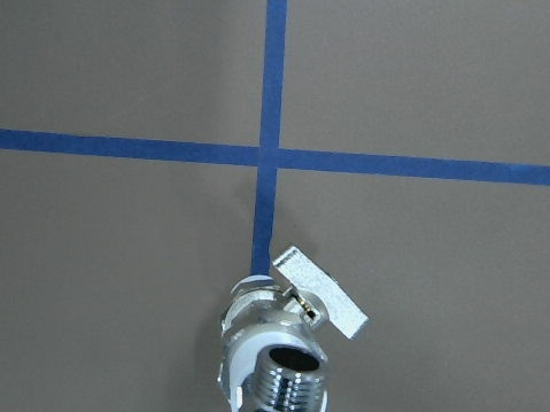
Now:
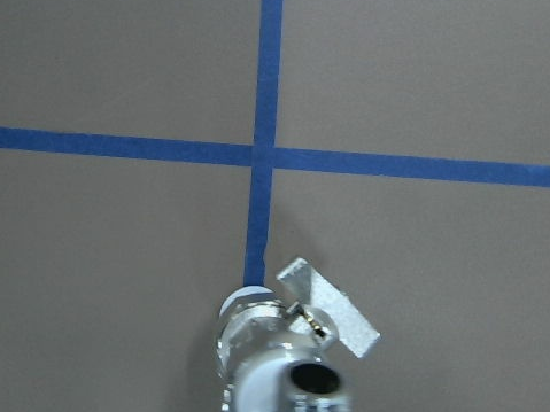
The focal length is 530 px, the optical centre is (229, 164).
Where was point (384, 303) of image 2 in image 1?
[379, 291]
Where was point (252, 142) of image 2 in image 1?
[258, 144]
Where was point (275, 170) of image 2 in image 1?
[279, 169]
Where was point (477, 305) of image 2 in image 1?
[464, 293]
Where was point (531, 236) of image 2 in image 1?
[513, 230]
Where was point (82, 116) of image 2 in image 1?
[101, 120]
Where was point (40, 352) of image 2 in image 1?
[63, 338]
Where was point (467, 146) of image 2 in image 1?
[455, 147]
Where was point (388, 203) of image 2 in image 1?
[383, 200]
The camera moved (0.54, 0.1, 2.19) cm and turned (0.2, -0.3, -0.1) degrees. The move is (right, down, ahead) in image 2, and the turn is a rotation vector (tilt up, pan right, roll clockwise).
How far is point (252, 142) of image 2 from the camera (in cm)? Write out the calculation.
Same point in image 1: (258, 144)
Lens distortion: small
Corrected for the turn = (258, 144) rotated by (-0.2, 0.3, 0.1) degrees = (261, 146)
Shift in x = 261 - 252 = 9 px, too small to triangulate
Estimated depth ~ 24.6 cm
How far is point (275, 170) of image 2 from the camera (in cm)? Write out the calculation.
Same point in image 1: (279, 169)
Lens distortion: small
Corrected for the turn = (279, 169) rotated by (-0.2, 0.3, 0.1) degrees = (282, 171)
Shift in x = 282 - 275 = 7 px, too small to triangulate
Estimated depth ~ 24.7 cm
